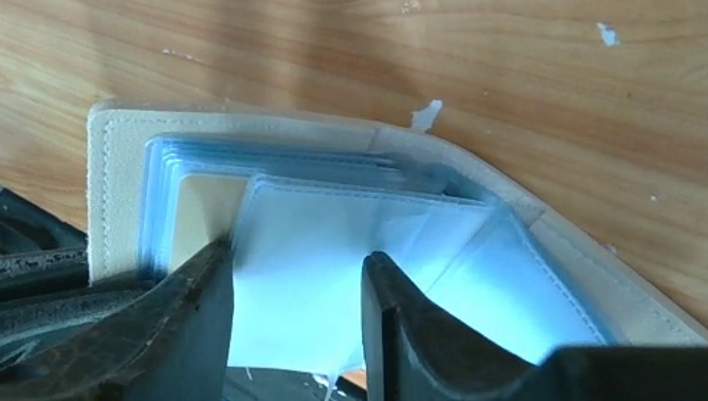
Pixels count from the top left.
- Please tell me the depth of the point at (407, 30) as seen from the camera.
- approximately 13.2 cm
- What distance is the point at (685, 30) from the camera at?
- approximately 10.2 cm
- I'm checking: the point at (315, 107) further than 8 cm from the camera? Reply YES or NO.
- YES
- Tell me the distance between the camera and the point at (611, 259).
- approximately 13.4 cm
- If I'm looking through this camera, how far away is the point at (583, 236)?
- approximately 13.5 cm
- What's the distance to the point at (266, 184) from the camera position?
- approximately 12.8 cm
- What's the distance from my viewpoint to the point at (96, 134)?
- approximately 12.8 cm
